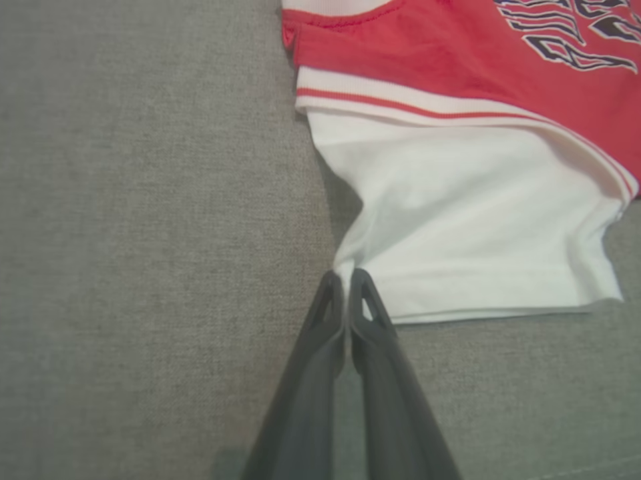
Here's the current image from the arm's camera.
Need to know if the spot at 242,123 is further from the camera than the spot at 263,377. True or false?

true

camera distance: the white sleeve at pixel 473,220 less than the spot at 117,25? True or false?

true

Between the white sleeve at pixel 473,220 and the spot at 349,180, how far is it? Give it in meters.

The distance is about 0.052 meters.

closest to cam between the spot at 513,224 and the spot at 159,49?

The spot at 513,224.

